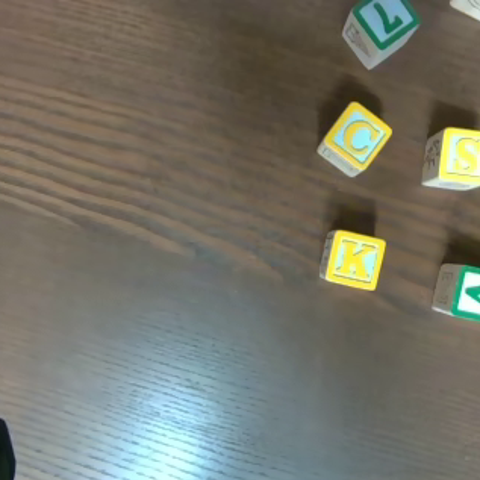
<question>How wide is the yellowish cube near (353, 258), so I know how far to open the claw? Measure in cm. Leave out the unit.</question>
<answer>3.4</answer>
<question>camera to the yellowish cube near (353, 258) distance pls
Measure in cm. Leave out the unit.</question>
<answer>28.5</answer>
